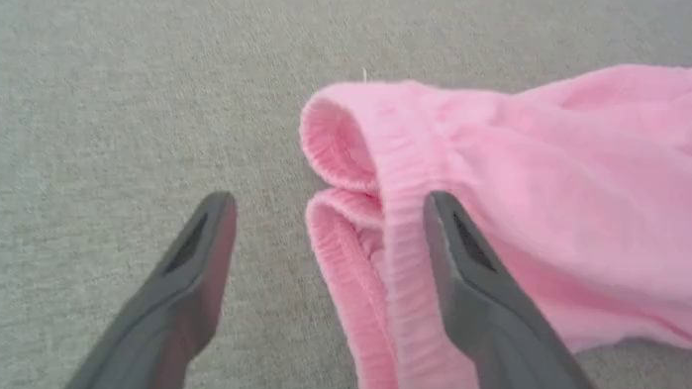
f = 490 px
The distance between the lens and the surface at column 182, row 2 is 26.5 centimetres.
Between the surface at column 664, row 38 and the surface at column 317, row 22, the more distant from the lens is the surface at column 664, row 38.
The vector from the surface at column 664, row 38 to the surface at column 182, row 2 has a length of 34.1 centimetres.
